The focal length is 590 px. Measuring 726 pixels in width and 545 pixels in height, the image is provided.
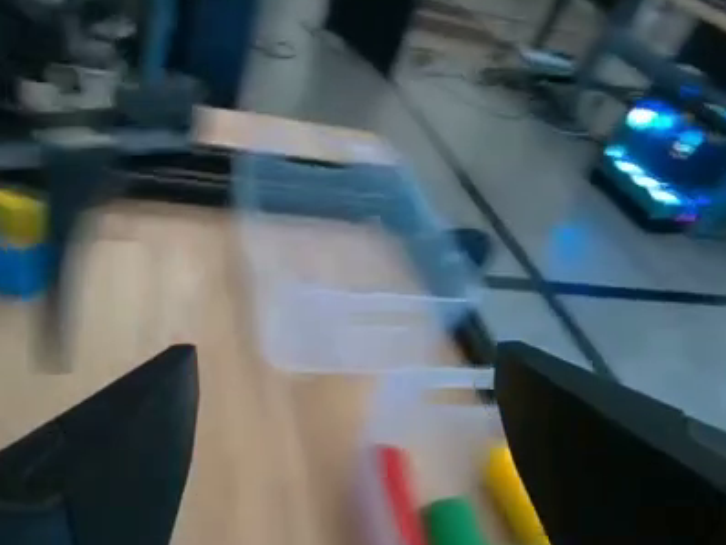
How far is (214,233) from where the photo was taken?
0.476m

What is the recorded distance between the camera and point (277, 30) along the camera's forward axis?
3437mm

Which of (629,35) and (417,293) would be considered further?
(629,35)

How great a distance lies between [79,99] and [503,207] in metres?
2.597

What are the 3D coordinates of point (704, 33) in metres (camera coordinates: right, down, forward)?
(1.627, -1.149, 3.089)

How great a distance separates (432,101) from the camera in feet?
11.078

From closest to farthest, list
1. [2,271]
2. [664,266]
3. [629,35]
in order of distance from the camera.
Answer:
1. [2,271]
2. [664,266]
3. [629,35]

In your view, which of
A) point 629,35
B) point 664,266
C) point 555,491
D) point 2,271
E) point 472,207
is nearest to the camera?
point 555,491

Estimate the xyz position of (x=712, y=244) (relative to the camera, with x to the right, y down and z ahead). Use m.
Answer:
(1.679, -0.137, 3.117)

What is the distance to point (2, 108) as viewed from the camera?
18.6cm

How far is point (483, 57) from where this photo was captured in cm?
417.7

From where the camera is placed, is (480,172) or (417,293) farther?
(480,172)

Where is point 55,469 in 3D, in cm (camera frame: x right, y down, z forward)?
(-3.2, 2.1, 5.8)

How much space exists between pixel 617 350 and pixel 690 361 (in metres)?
0.303

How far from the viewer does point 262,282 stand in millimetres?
446

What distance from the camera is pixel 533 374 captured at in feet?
0.318

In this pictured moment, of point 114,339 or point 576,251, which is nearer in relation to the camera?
point 114,339

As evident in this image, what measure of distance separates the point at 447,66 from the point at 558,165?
3.350 feet

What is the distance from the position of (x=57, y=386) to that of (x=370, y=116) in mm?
2683

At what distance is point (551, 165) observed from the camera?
127.73 inches

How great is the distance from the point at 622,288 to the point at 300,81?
1726 mm

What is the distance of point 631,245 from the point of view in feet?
9.189

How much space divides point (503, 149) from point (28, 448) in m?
3.316
